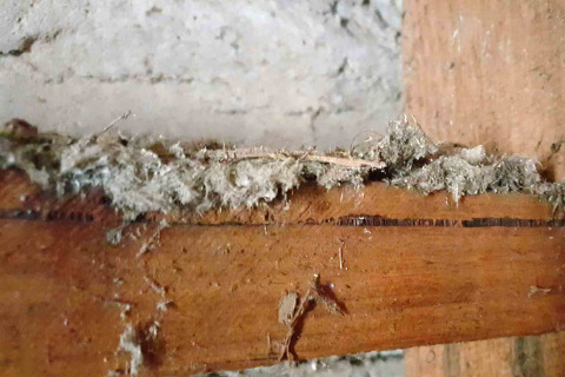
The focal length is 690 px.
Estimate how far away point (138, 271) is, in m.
0.262
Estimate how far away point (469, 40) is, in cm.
42.1
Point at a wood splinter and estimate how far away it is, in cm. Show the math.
Pixel: (299, 311)
Edge pixels: (279, 359), (327, 285)
Size in the image = sqrt((327 - 279)^2 + (359 - 285)^2) = 88 px
True size: about 3.6 cm
Depth = focal length * true size / size in the image = 690 * 3.6 / 88 = 28.2 cm
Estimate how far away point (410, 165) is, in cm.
31.2
